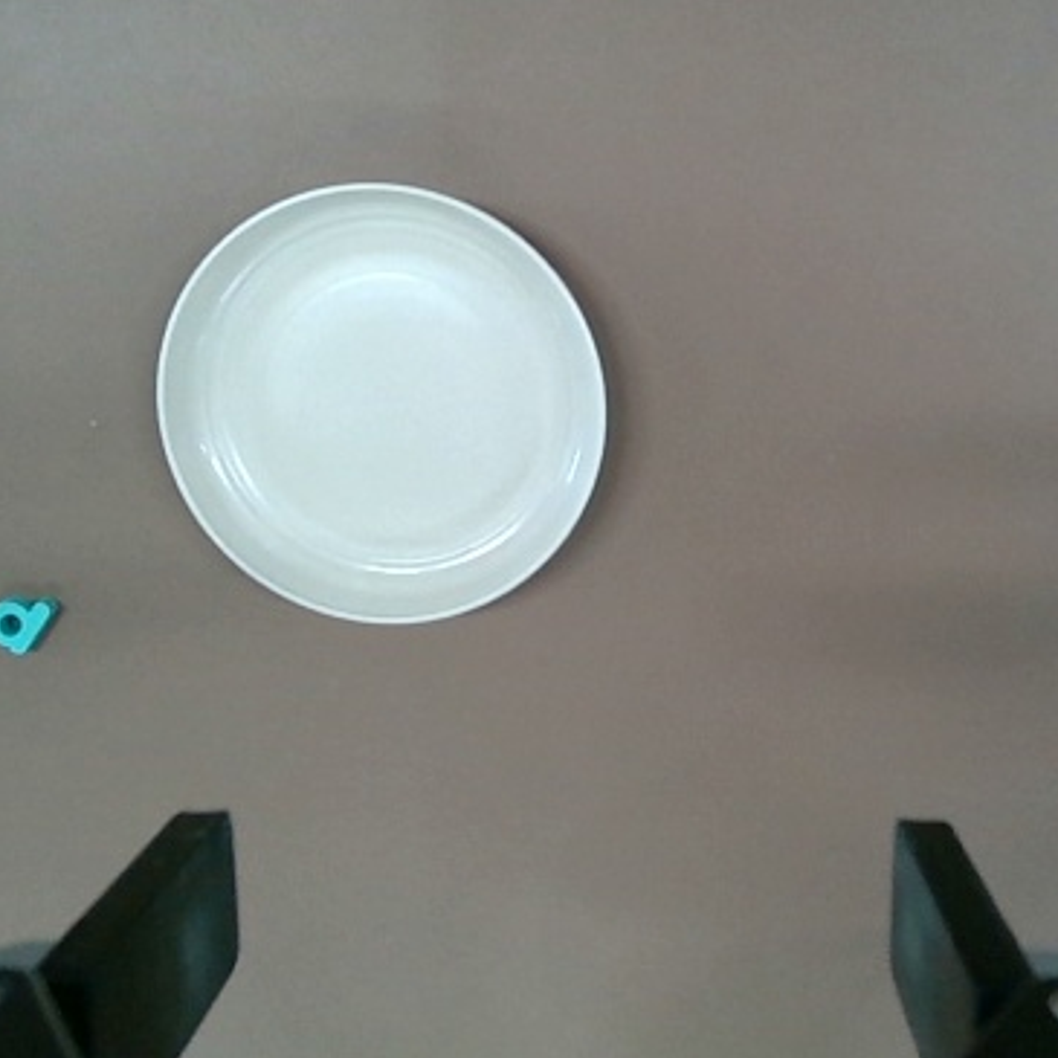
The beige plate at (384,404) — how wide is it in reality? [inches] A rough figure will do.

8 inches

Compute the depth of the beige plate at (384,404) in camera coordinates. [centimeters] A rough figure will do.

51 centimeters

